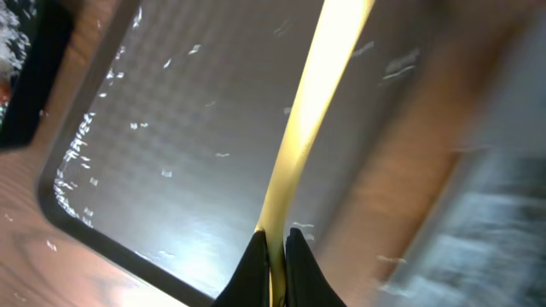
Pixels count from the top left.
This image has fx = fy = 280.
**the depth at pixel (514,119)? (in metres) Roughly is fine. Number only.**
0.26

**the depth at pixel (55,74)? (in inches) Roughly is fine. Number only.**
12

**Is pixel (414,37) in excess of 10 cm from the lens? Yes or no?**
yes

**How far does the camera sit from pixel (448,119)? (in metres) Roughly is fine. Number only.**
0.27

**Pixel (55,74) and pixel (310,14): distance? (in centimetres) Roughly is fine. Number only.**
28

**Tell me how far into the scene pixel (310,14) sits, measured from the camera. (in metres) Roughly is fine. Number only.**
0.27

